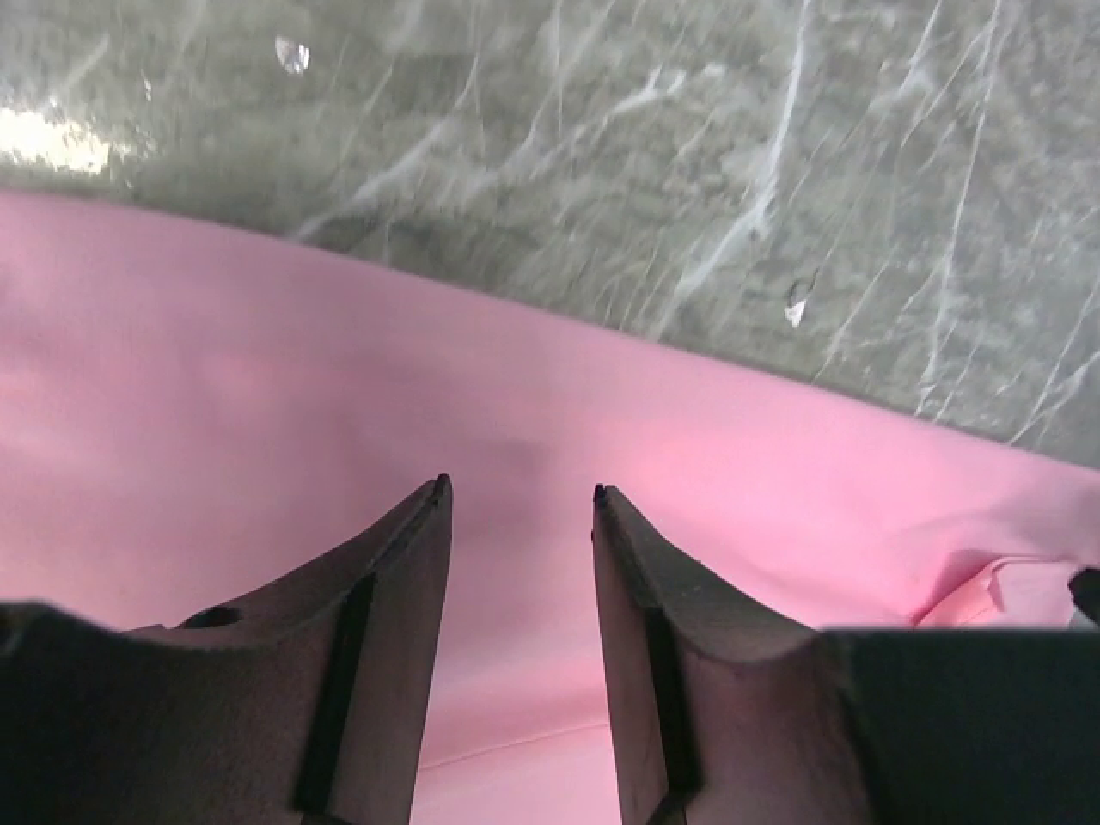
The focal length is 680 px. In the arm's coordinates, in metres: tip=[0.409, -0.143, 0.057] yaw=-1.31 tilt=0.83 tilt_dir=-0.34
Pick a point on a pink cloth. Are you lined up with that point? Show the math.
Pink cloth: pixel (224, 396)
Where the gripper would land if lowered vertically: (447, 451)
Offset right in the picture: about -0.054 m
Offset up in the picture: about 0.020 m
Picture right, in the arm's axes = (cos(yaw), sin(yaw)) = (cos(-1.31), sin(-1.31)) = (0.258, -0.966)
Picture up, in the arm's axes = (-sin(yaw), cos(yaw)) = (0.966, 0.258)
Move = offset right * picture right + offset up * picture up = -0.054 * (0.258, -0.966) + 0.020 * (0.966, 0.258) = (0.005, 0.057) m
Target = tip + move = (0.409, -0.143) + (0.005, 0.057) = (0.414, -0.086) m
Distance to move = sqrt(0.005^2 + 0.057^2) = 0.057 m
Lined up (within 0.02 m)? 0.057 >= 0.02, so no
